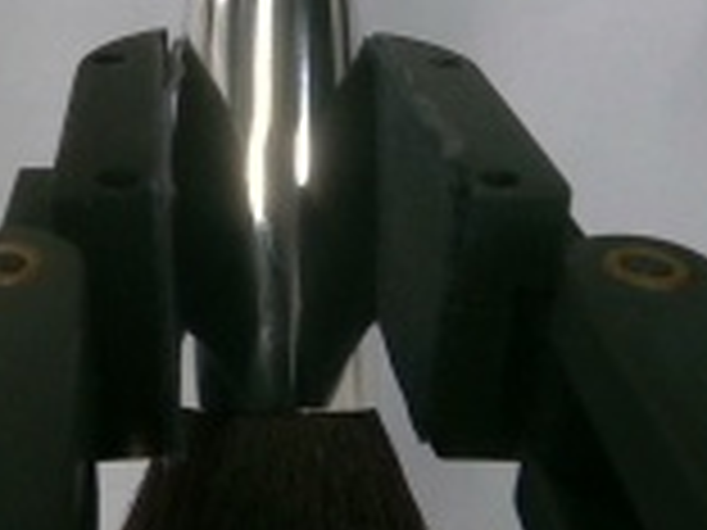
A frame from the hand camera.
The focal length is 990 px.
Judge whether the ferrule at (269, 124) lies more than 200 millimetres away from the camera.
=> No.
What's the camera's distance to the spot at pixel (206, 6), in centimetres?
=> Approximately 8.7 centimetres.
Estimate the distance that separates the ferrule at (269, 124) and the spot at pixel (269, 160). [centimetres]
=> Approximately 0.3 centimetres.
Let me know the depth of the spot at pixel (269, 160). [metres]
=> Maybe 0.083 metres.
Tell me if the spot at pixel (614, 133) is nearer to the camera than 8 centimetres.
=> No.
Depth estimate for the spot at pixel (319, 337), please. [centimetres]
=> The camera is 8.4 centimetres from the spot at pixel (319, 337).
